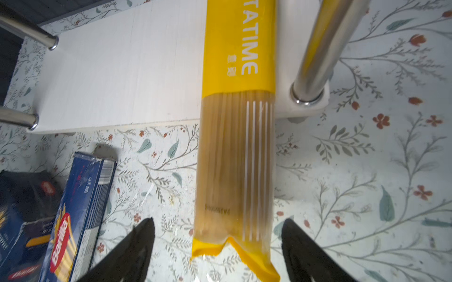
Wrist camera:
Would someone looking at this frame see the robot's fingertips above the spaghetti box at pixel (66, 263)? yes
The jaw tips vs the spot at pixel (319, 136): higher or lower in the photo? lower
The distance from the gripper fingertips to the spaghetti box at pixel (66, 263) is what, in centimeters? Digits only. 31.1
